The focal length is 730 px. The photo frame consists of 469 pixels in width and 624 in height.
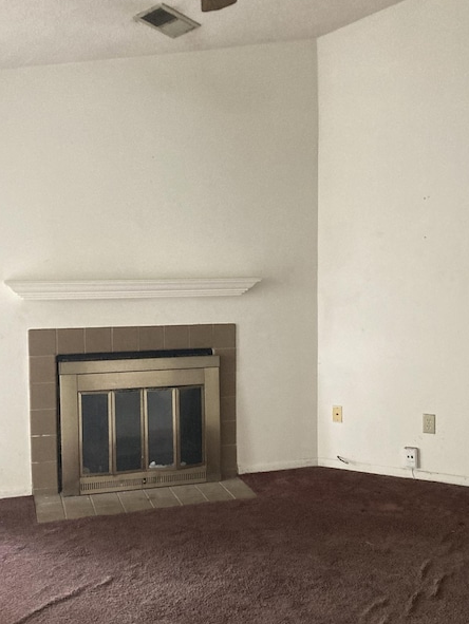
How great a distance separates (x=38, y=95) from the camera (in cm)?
384

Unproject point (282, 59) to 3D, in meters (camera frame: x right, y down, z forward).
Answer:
(0.28, -1.44, 4.15)

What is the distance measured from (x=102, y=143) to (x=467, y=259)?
204 cm

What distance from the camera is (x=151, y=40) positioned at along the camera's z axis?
370 cm

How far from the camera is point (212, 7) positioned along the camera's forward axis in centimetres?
225

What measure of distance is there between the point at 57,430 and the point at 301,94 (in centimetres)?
234

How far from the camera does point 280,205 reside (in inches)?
166

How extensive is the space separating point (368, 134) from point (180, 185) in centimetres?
109

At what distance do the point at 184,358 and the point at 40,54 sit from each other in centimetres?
175

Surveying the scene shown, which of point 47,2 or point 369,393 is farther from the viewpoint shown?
point 369,393

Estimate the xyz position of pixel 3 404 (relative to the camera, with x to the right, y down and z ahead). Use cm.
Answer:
(-122, 49, 388)

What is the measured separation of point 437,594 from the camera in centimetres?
266

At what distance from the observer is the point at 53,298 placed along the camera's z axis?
12.6 feet

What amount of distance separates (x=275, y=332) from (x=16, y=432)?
154 cm

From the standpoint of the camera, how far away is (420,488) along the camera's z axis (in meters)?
3.84

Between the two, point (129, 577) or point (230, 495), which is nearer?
point (129, 577)

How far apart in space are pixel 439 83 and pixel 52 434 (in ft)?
9.07

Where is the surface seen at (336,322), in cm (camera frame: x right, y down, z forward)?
(60, 6, 426)

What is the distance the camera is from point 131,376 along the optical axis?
3.97m

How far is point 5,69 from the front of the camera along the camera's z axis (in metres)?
3.79

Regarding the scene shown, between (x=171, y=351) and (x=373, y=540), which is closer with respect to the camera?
(x=373, y=540)
